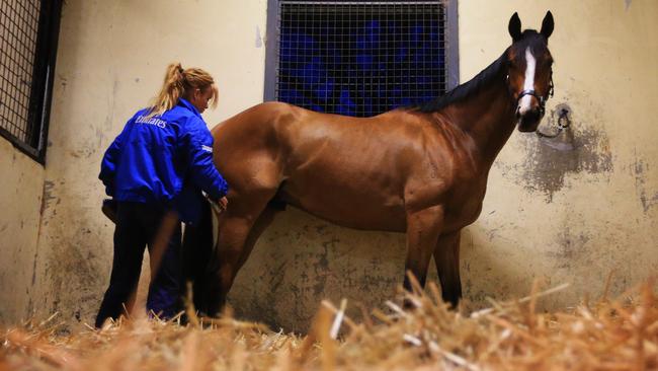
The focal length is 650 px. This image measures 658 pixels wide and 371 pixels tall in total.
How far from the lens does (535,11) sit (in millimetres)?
4133

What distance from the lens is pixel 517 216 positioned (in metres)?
3.80

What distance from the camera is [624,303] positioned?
3.40 meters

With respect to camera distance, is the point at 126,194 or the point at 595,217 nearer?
the point at 126,194

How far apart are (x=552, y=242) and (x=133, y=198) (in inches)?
92.9

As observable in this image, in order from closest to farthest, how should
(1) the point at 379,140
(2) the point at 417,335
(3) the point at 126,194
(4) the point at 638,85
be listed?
(2) the point at 417,335 → (3) the point at 126,194 → (1) the point at 379,140 → (4) the point at 638,85

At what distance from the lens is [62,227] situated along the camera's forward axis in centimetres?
381

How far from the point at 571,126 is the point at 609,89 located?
0.35 metres

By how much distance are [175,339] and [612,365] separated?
0.89m

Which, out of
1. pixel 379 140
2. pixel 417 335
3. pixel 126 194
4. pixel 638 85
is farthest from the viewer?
pixel 638 85

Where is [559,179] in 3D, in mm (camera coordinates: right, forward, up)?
(1367, 3850, 33)

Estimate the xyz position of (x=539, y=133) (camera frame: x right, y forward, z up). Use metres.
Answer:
(1.27, 3.92, 0.32)

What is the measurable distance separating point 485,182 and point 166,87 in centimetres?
166

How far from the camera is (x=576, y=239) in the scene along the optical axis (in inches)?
148

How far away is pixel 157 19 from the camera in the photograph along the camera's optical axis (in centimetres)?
418

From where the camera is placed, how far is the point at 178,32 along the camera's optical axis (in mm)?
4148

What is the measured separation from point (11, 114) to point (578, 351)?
3.48 meters

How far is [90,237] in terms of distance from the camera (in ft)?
12.5

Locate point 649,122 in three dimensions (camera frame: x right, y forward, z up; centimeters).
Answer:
(195, 394, 38)

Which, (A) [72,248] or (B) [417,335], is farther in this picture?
(A) [72,248]

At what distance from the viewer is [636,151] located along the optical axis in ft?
12.8

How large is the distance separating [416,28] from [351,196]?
55.5 inches

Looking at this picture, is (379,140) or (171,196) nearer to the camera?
(171,196)
